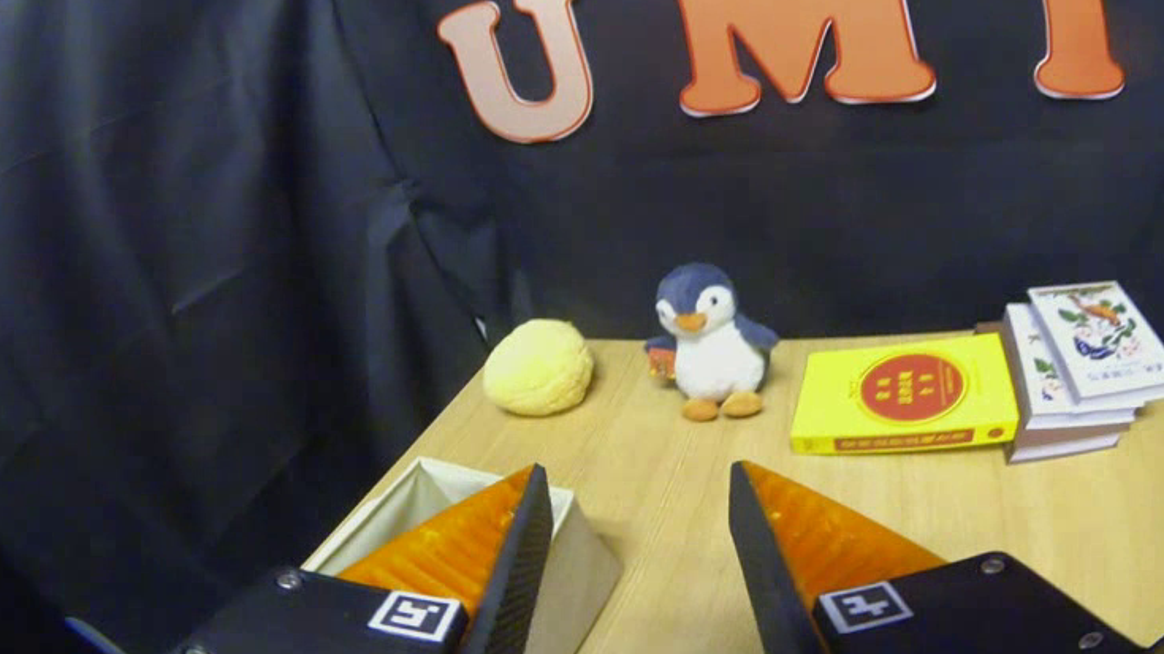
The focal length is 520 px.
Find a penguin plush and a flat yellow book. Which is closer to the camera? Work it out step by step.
Penguin plush: at (710, 346), depth: about 63.9 cm
Flat yellow book: at (903, 395), depth: about 53.2 cm
Depths: 53.2 < 63.9
Closer to the camera: flat yellow book
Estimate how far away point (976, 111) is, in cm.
55.6
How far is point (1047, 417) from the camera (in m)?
0.404
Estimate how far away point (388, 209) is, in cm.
102.4
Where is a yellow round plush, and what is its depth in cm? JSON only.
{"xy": [539, 368], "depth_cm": 69.3}
